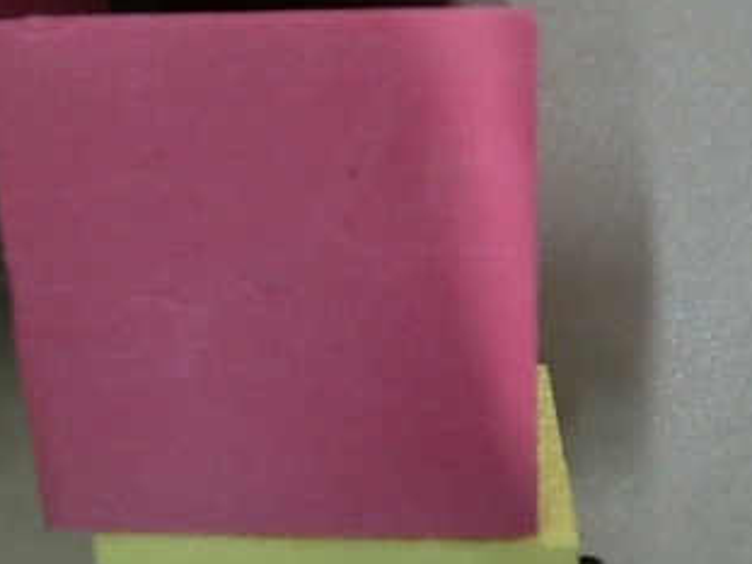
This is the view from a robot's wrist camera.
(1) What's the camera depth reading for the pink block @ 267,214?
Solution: Around 3.8 inches.
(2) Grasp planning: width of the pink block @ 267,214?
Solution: Around 2.2 inches.
